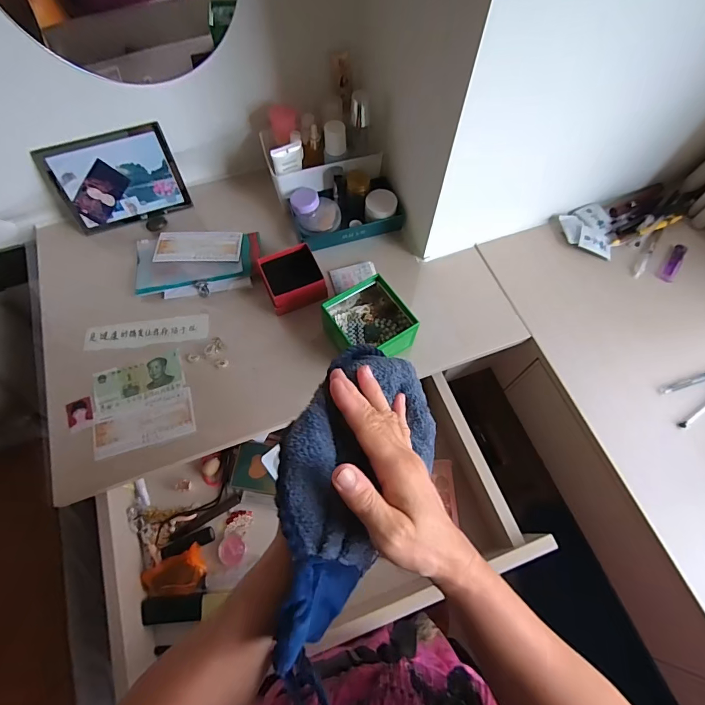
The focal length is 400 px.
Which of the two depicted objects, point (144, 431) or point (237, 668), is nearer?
point (237, 668)

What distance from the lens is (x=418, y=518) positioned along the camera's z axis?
26.0 centimetres

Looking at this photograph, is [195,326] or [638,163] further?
[638,163]

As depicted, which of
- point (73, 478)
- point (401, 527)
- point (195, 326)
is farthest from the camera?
point (195, 326)

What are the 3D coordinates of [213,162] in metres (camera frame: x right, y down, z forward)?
(-0.247, -0.338, 0.715)

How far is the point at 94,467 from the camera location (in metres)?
0.549

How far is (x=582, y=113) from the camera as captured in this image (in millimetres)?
728

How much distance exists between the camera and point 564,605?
108.4cm

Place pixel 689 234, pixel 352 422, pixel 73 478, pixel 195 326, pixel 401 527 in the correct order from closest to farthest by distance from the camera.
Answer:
pixel 401 527 → pixel 352 422 → pixel 73 478 → pixel 195 326 → pixel 689 234

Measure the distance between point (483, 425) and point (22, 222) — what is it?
110.3cm

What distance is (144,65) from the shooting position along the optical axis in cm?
96.0

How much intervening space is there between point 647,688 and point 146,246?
1.372 meters

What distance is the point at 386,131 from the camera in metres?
0.659

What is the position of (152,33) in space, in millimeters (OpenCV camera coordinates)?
(-604, -966, 1215)

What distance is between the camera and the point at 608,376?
0.601 m

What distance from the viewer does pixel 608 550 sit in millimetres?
622

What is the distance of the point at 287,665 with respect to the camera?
265 mm

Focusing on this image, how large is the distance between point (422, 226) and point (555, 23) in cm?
44.1

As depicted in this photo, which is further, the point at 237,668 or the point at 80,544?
the point at 80,544

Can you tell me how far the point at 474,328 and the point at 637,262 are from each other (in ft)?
1.015

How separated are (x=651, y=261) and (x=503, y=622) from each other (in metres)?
0.671

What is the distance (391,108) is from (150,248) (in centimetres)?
45.7

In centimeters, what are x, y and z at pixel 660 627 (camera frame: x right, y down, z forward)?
(43.1, 38.5, 56.1)
